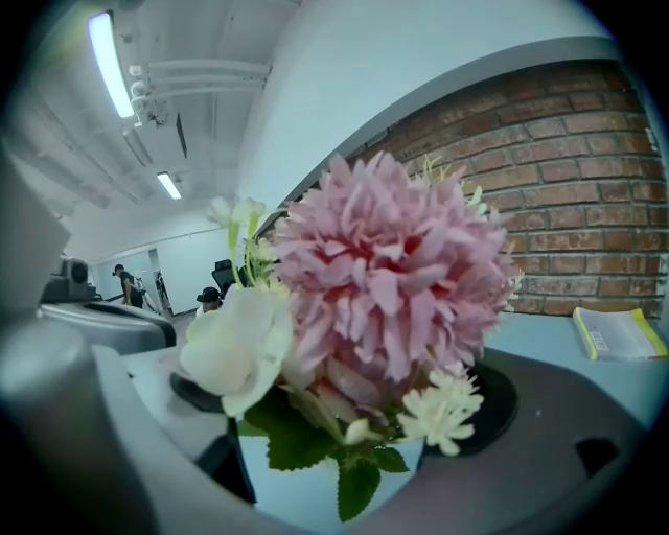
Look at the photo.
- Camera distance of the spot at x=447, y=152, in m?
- It's about 0.36 metres away.
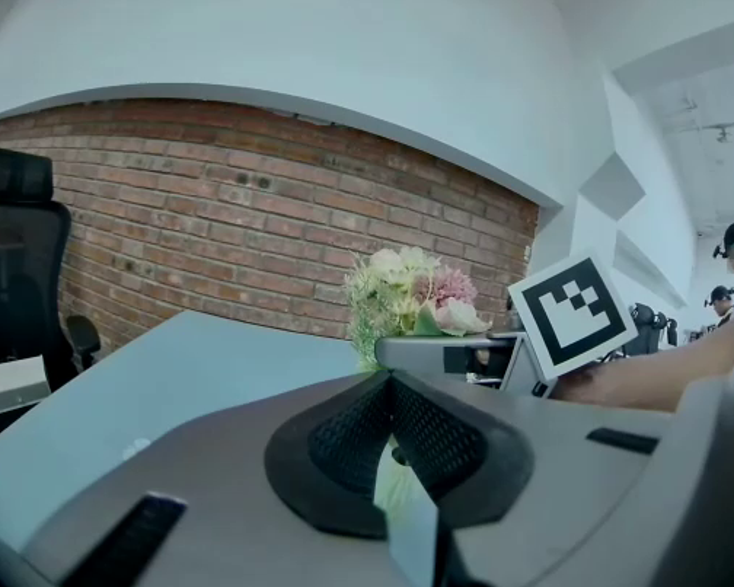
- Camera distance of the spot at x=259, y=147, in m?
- It's about 0.56 metres away.
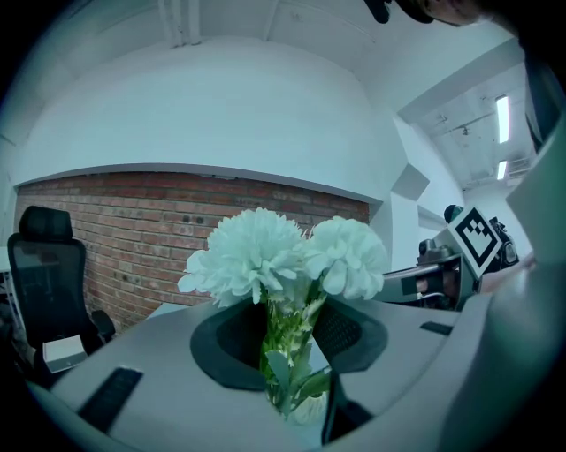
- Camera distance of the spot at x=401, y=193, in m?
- It's about 0.74 metres away.
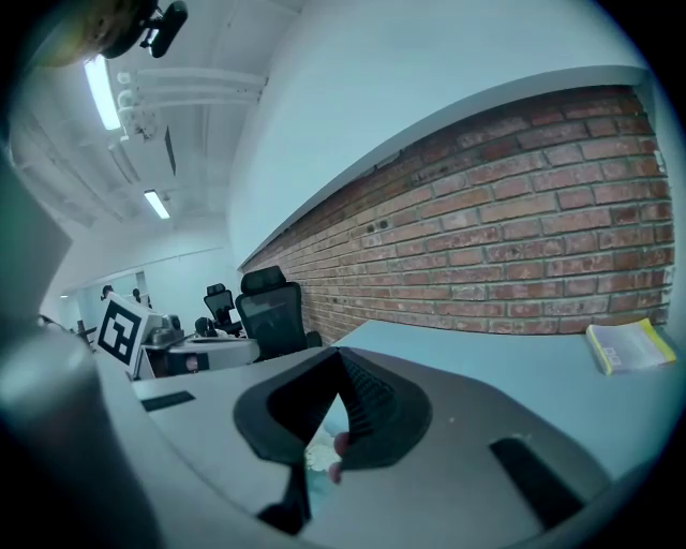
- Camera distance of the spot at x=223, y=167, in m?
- It's about 2.22 metres away.
